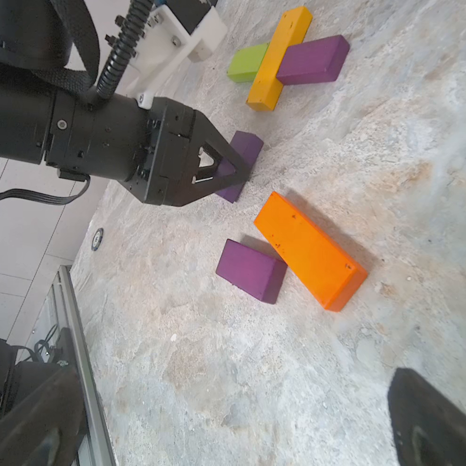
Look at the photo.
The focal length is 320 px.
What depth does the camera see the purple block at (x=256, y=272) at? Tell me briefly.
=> 9.0 inches, roughly.
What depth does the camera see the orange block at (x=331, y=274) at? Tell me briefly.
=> 7.2 inches, roughly.
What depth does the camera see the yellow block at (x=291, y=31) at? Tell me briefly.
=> 11.6 inches, roughly.
